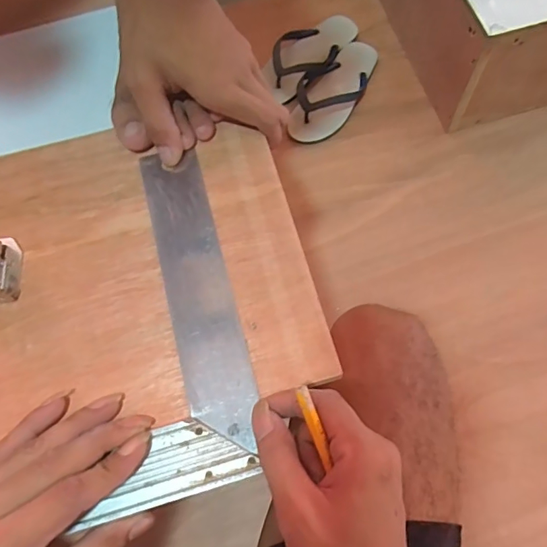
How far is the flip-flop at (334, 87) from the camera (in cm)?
91.1
